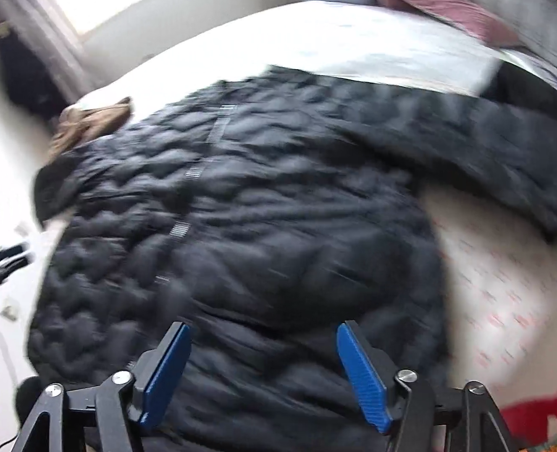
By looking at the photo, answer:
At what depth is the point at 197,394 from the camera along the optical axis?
18.8 centimetres

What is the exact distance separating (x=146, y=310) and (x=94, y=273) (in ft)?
0.371

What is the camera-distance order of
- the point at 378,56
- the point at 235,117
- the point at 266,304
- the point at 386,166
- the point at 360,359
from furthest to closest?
the point at 378,56
the point at 235,117
the point at 386,166
the point at 266,304
the point at 360,359

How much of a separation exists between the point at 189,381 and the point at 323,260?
170mm

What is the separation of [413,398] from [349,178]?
10.18 inches

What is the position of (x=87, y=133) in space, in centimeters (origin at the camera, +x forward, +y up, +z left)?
(54.7, 27.9, 52.5)

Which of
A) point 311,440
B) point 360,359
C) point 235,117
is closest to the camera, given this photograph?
point 360,359

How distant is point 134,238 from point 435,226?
376mm

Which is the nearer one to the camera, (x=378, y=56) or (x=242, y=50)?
(x=378, y=56)

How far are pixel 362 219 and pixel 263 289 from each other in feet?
0.404

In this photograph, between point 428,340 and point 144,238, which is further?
point 144,238

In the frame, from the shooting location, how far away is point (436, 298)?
7.32 inches

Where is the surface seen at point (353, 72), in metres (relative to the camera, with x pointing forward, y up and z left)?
(0.486, 0.343, -0.167)

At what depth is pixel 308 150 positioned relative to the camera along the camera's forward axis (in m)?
0.322

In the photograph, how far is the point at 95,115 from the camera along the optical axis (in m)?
0.591

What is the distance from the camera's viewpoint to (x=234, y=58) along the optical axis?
2.252ft

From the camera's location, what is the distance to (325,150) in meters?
0.315

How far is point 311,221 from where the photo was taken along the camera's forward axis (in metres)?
0.268

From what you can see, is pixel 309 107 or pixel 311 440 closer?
pixel 311 440

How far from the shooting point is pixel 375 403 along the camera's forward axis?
6.6 centimetres

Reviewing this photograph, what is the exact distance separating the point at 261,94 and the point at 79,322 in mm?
467

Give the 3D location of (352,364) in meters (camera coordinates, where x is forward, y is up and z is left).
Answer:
(0.093, -0.056, -0.031)

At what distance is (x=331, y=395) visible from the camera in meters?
0.171
